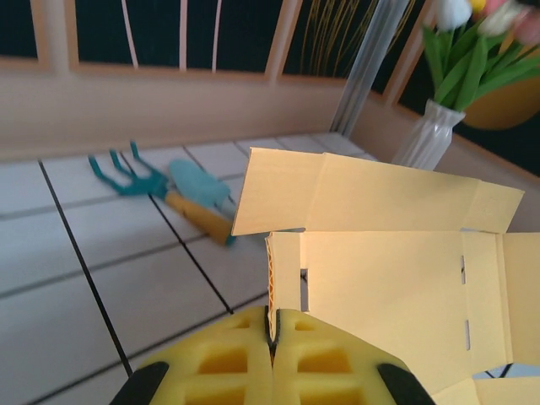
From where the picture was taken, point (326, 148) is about 27.6 inches away.
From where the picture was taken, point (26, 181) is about 15.2 inches away.
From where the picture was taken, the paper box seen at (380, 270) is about 7.3 inches away.
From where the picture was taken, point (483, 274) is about 9.3 inches away.
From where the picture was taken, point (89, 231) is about 13.9 inches away.
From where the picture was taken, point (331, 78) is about 28.8 inches away.
